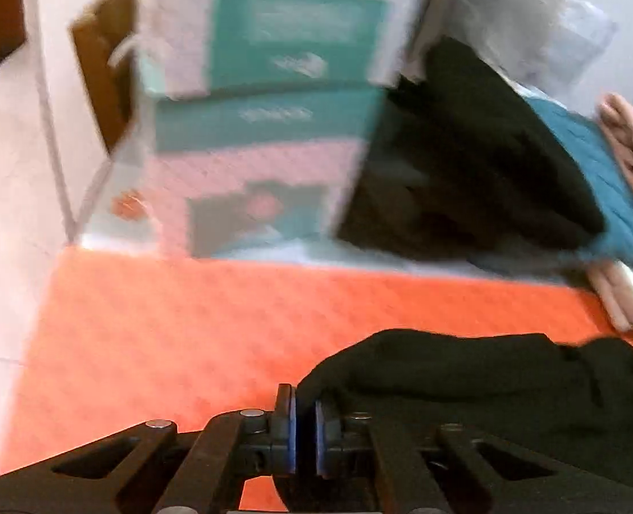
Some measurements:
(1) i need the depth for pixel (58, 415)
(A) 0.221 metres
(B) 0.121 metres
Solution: A
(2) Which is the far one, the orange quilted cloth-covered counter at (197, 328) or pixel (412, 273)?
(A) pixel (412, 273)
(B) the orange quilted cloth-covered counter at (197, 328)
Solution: A
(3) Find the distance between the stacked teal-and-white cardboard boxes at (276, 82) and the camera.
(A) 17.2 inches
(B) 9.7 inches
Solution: B
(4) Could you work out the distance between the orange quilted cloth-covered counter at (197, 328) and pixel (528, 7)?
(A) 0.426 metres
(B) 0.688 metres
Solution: B
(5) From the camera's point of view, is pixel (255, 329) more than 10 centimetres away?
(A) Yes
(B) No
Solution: A
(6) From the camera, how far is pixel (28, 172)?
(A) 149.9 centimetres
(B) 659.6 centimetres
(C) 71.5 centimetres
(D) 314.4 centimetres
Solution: A
